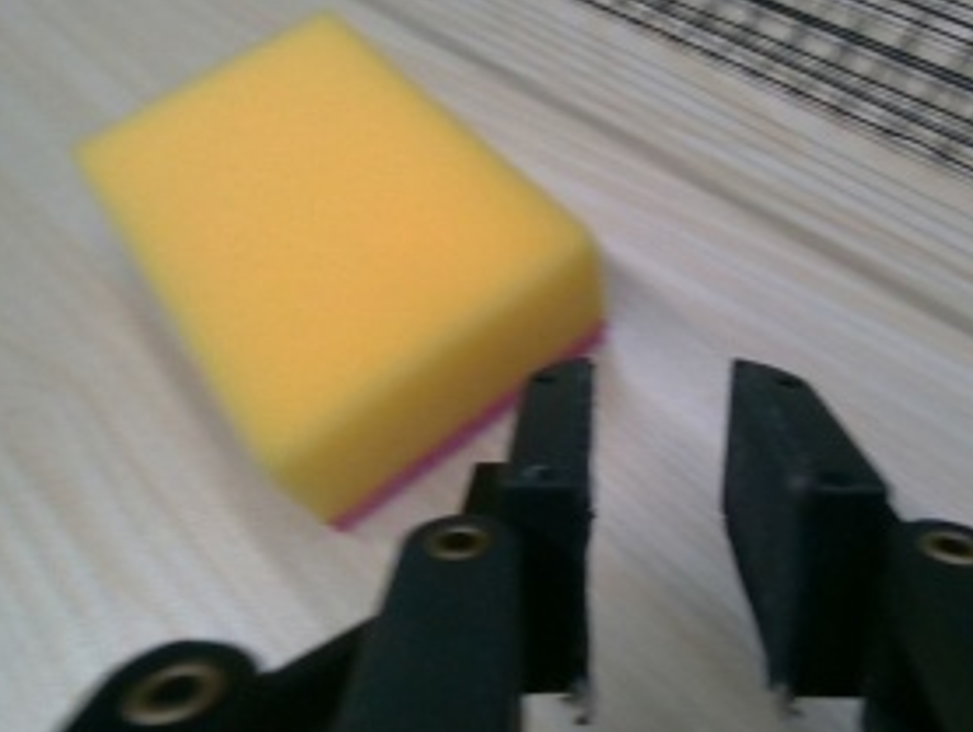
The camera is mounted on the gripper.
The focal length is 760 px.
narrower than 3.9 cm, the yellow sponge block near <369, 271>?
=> No.
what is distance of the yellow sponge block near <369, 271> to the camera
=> Roughly 13.8 cm.
